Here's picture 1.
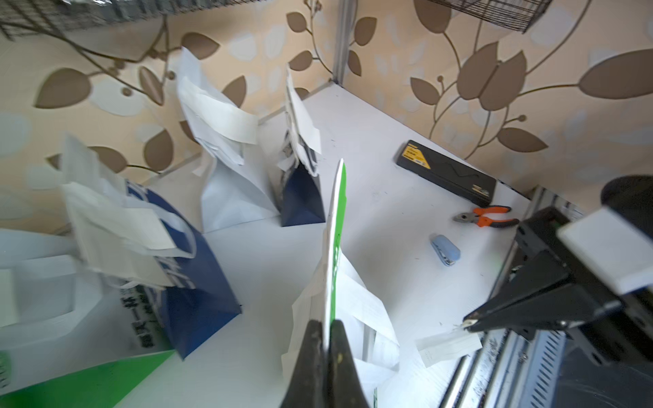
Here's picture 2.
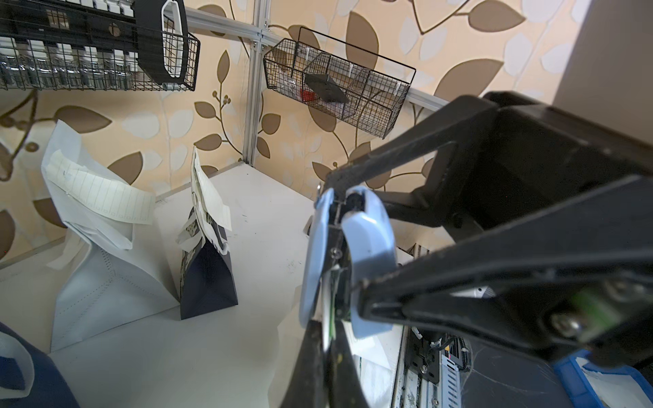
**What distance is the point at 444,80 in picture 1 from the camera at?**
That's 65.6 centimeters.

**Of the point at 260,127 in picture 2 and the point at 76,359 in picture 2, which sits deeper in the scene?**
The point at 260,127 in picture 2 is the more distant one.

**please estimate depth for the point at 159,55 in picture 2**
Roughly 36.6 centimeters.

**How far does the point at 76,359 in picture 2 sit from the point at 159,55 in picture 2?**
Somewhere around 45.1 centimeters.

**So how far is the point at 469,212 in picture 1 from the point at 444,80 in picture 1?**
The distance is about 37.1 centimeters.

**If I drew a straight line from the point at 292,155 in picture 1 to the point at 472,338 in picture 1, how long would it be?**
About 33.0 centimeters, straight-line.

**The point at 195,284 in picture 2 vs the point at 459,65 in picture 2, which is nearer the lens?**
Going with the point at 195,284 in picture 2.

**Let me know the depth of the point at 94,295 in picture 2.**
The camera is 33.3 centimeters from the point at 94,295 in picture 2.

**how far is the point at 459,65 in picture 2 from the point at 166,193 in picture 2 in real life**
They're about 85.5 centimeters apart.

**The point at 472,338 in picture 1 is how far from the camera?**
22.7 centimeters or so.

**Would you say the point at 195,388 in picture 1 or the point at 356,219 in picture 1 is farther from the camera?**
The point at 356,219 in picture 1 is further away.

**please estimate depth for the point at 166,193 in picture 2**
About 66.4 centimeters.

